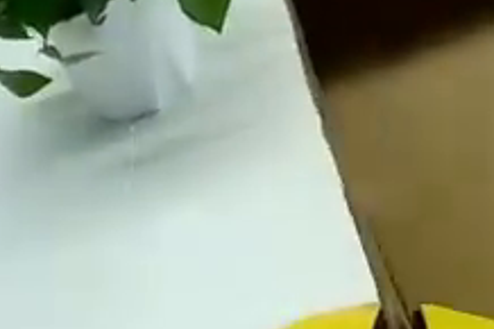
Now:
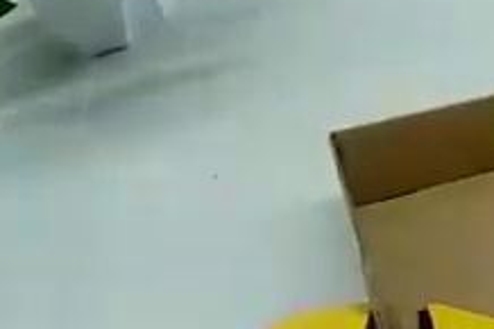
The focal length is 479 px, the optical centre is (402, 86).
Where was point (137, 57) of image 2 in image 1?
[167, 119]
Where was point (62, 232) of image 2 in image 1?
[120, 271]
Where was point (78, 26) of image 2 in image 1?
[112, 95]
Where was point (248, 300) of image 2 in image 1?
[287, 308]
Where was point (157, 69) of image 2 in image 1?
[187, 128]
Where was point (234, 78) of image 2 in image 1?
[257, 129]
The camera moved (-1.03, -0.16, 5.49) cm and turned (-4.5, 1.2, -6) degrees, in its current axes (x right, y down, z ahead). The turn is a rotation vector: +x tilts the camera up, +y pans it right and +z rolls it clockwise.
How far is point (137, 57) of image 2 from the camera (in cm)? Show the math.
Same point in image 1: (167, 119)
Lens distortion: too large to triangulate
Estimated depth ≈ 34.9 cm
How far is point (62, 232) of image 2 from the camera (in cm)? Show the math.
Same point in image 1: (120, 271)
Lens distortion: too large to triangulate
Estimated depth ≈ 22.7 cm
